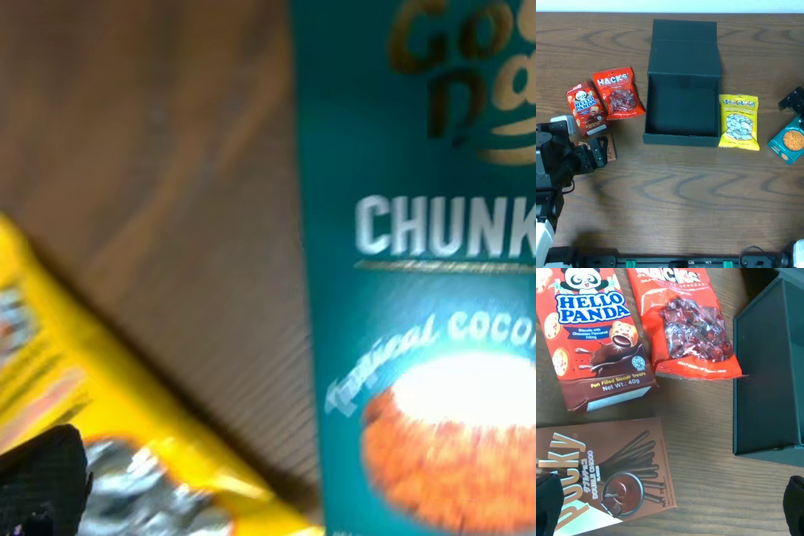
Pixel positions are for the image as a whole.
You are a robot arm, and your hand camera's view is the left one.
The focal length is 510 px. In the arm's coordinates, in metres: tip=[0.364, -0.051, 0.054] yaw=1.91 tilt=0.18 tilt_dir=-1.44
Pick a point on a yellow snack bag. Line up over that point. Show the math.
Yellow snack bag: at (18, 392)
Spot straight below the gripper: (362, 308)
Gap right in the picture ~ -0.115 m
Gap up in the picture ~ -0.034 m
Picture right, in the arm's axes = (cos(yaw), sin(yaw)) = (cos(1.91), sin(1.91)) = (-0.333, 0.943)
Picture up, in the arm's axes = (-sin(yaw), cos(yaw)) = (-0.943, -0.333)
Move = gap right * picture right + gap up * picture up = -0.115 * (-0.333, 0.943) + (-0.034) * (-0.943, -0.333) = (0.070, -0.097) m
New position = tip + move = (0.364, -0.051) + (0.070, -0.097) = (0.434, -0.148) m
Distance to move = sqrt(0.070**2 + (-0.097)**2) = 0.120 m
Lined up already (within 0.02 m)? 0.120 >= 0.02, so no
